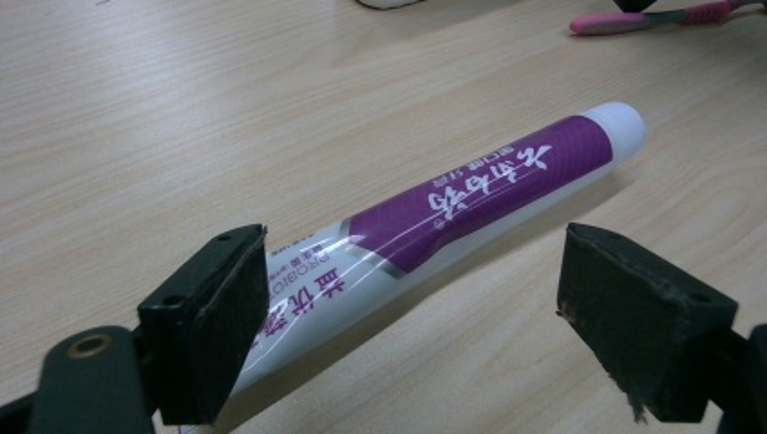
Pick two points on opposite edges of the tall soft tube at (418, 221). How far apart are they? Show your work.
Physical size ≈ 3.0 cm
Endpoints: (402, 193), (445, 267)
Apparent size = √((445 - 402)² + (267 - 193)²) = 86 px
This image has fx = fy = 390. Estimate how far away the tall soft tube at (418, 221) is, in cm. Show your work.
Depth = focal length · physical size / apparent size = 390 · 3.0 / 86 = 13.6 cm
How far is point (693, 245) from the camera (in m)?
0.16
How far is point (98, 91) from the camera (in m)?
0.20
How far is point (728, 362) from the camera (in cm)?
5.9
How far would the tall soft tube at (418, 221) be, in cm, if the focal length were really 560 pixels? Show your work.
Depth = focal length · physical size / apparent size = 560 · 3.0 / 86 = 19.5 cm
